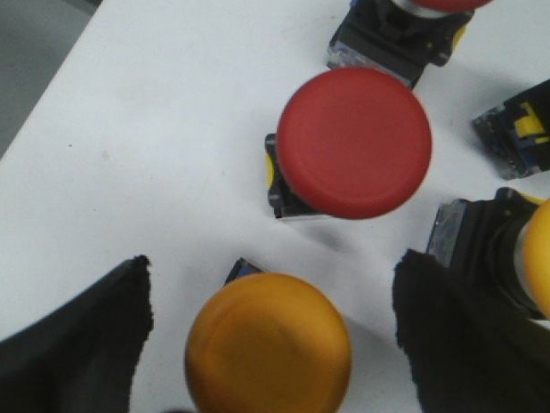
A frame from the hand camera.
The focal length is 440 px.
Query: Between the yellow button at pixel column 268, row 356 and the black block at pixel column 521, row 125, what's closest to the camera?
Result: the yellow button
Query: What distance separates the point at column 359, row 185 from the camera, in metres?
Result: around 0.103 m
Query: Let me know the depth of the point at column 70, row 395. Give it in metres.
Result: around 0.079 m
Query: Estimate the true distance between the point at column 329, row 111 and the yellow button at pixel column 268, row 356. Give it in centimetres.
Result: around 5.8 cm
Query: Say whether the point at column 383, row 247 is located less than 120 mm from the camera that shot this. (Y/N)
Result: N
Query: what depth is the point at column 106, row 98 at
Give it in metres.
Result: around 0.179 m
